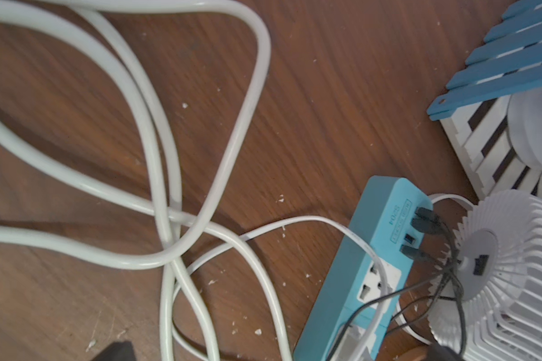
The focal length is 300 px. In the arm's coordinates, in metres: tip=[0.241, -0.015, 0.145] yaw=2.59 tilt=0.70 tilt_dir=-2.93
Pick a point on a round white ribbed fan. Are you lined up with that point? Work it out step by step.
Round white ribbed fan: at (537, 297)
Where the gripper would land if it went straight down: (187, 253)
Gap right in the image ≈ 0.175 m
Gap up in the image ≈ -0.024 m
Image right, in the arm's axes = (cos(yaw), sin(yaw)) = (cos(2.59), sin(2.59)) = (-0.852, 0.524)
Image up, in the arm's axes = (-sin(yaw), cos(yaw)) = (-0.524, -0.852)
Move = gap right * image right + gap up * image up = 0.175 * (-0.852, 0.524) + (-0.024) * (-0.524, -0.852) = (-0.137, 0.112) m
New position = tip + move = (0.241, -0.015) + (-0.137, 0.112) = (0.104, 0.097) m
Distance to move = sqrt((-0.137)^2 + 0.112^2) = 0.177 m
Lined up (within 0.02 m)? 0.177 >= 0.02, so no
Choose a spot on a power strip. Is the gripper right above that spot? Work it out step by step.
Power strip: at (345, 301)
Where the gripper would land if it went straight down: (187, 253)
Gap right in the image ≈ 0.108 m
Gap up in the image ≈ -0.043 m
Image right, in the arm's axes = (cos(yaw), sin(yaw)) = (cos(2.59), sin(2.59)) = (-0.852, 0.524)
Image up, in the arm's axes = (-sin(yaw), cos(yaw)) = (-0.524, -0.852)
Move = gap right * image right + gap up * image up = 0.108 * (-0.852, 0.524) + (-0.043) * (-0.524, -0.852) = (-0.069, 0.093) m
New position = tip + move = (0.241, -0.015) + (-0.069, 0.093) = (0.172, 0.078) m
Distance to move = sqrt((-0.069)^2 + 0.093^2) = 0.116 m
Lined up (within 0.02 m)? 0.116 >= 0.02, so no
